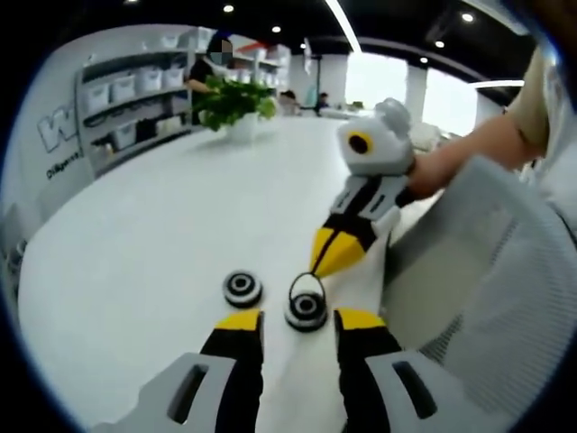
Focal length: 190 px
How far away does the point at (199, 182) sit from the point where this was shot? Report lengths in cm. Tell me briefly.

Looking through the camera, the point at (199, 182) is about 43.5 cm away.

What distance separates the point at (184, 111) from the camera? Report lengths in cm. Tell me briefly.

Relative to the camera, the point at (184, 111) sits at a depth of 213.3 cm.

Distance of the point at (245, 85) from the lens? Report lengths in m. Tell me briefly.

From the viewpoint of this photo, the point at (245, 85) is 0.611 m away.

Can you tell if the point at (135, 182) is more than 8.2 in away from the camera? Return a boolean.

True

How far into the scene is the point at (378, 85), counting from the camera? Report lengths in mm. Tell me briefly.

The depth of the point at (378, 85) is 3534 mm.

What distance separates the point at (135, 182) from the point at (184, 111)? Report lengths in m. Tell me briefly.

The 3D distance between the point at (135, 182) and the point at (184, 111) comes to 2.495 m.

